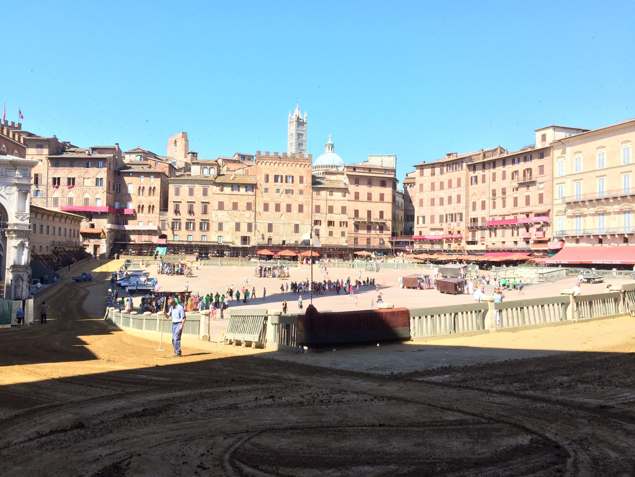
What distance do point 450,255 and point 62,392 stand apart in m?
67.8

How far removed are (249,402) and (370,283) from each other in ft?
146

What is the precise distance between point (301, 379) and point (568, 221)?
60096mm

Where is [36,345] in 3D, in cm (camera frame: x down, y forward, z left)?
(359, 1722, 943)

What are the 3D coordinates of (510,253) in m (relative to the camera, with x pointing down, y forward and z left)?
(1.90, 65.94, -24.84)

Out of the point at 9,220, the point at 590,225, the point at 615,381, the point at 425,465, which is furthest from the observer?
the point at 590,225

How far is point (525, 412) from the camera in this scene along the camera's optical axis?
7012 millimetres

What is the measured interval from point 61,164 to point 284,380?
8056cm

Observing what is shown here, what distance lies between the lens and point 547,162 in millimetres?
66188

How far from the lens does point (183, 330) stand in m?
20.6

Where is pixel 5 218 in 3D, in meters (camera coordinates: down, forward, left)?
(-1.48, 37.88, 23.02)

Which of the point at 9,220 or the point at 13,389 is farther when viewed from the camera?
the point at 9,220

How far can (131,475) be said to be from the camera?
17.0 ft

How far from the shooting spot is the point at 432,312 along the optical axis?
46.8ft

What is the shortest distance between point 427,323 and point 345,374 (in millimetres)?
4843

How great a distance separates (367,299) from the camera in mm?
40938

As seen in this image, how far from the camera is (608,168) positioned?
56.4m

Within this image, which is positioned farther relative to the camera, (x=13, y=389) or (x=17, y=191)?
(x=17, y=191)

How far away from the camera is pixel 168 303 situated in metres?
32.2

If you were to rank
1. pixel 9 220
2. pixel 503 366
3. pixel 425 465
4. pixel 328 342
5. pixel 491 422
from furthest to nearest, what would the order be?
pixel 9 220
pixel 328 342
pixel 503 366
pixel 491 422
pixel 425 465

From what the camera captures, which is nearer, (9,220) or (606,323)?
(606,323)

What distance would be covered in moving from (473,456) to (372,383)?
12.3 ft

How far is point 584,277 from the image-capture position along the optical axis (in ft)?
138
